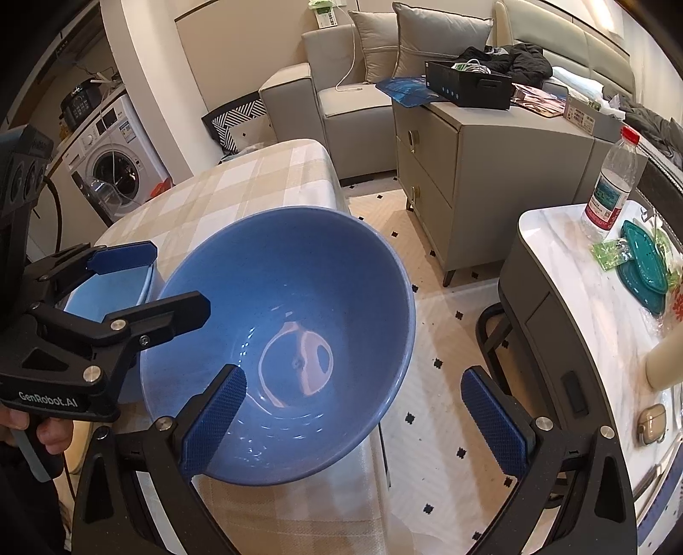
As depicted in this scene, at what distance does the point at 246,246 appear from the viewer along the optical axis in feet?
0.59

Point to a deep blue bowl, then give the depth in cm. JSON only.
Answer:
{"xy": [282, 342], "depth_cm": 18.9}

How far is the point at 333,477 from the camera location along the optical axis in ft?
0.48

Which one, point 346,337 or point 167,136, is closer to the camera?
point 346,337

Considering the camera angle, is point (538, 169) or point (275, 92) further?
point (275, 92)

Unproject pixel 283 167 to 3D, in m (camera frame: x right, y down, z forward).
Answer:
(-0.118, -0.210, 0.385)

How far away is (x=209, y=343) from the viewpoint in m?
0.17

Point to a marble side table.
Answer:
[598,299]

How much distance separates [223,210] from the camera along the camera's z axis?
34.8cm

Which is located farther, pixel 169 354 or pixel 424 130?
pixel 424 130

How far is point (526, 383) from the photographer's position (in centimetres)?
53.2

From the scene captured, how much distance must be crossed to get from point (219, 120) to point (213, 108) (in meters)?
0.11

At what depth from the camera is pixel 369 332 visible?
0.499 feet

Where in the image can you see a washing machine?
(111, 171)

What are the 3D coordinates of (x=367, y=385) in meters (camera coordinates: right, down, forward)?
(0.007, 0.048, 0.133)

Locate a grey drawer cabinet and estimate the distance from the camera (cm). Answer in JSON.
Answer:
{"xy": [470, 171], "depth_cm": 38.6}

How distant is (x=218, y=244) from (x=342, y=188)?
100.3 centimetres

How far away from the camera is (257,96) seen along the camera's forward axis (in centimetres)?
118.2

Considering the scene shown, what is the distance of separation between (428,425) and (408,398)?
0.09 meters

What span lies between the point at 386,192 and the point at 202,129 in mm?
1203

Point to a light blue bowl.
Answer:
[107,295]

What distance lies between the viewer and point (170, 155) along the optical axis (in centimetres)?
92.5
